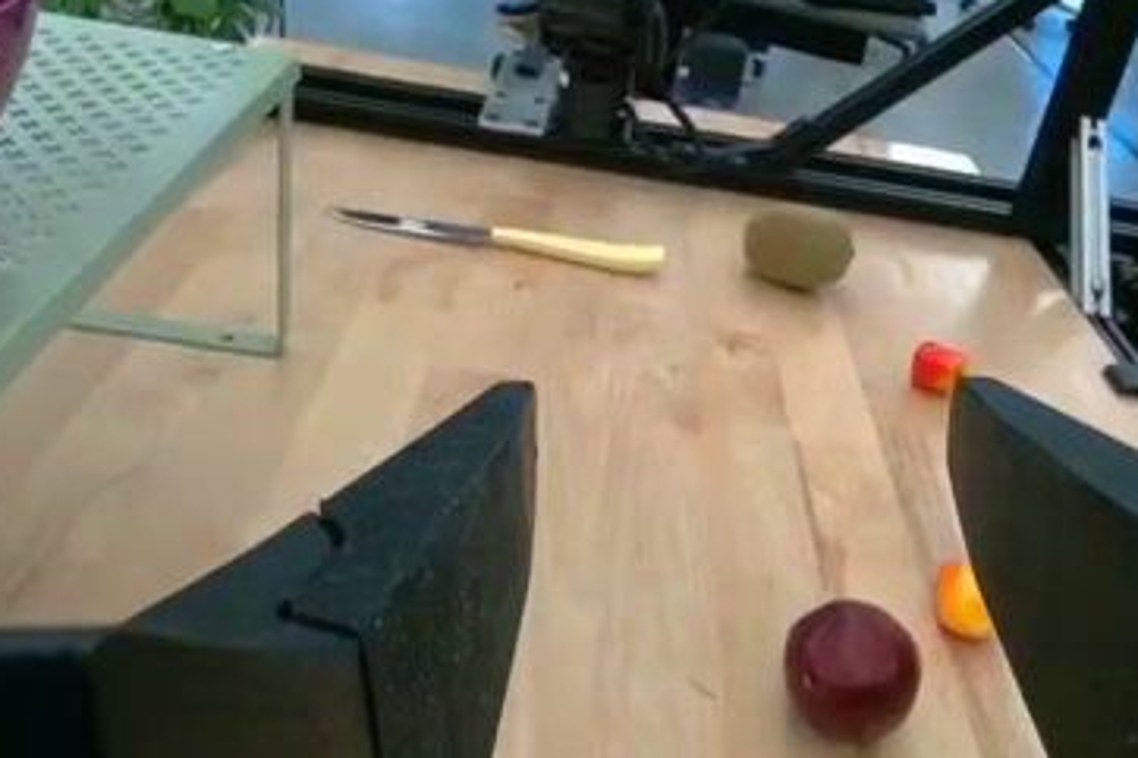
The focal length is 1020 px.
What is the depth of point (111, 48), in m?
0.42
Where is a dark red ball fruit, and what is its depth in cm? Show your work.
Location: (847, 655)
Edges: (787, 671), (919, 671)
Span in pixels = 919 - 787 = 132 px
Real span: about 4.6 cm
Distance from the camera = focal length * real span / span in pixels = 1020 * 4.6 / 132 = 35.5 cm
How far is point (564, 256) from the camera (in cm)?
64.5
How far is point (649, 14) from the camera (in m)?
0.75
